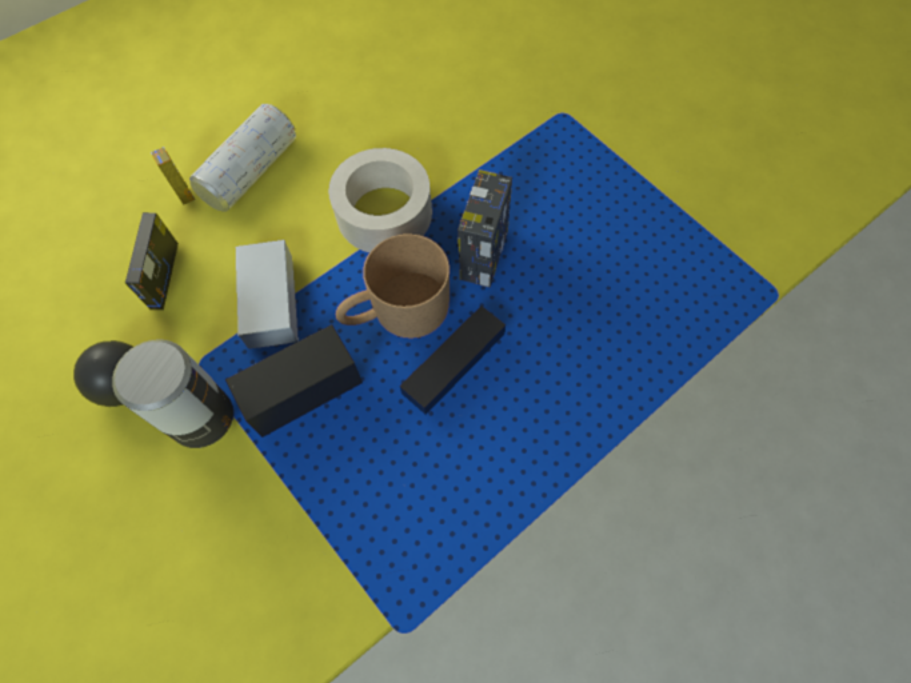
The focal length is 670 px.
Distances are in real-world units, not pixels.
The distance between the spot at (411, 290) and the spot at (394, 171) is 145 mm.
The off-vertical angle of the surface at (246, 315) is 90 deg.
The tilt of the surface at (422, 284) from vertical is 90 deg.
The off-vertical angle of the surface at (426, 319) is 2 deg.
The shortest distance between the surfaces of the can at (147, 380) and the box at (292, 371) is 10 mm.
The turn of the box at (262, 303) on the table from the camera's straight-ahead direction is 6 deg.
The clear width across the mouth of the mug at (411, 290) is 83 mm.
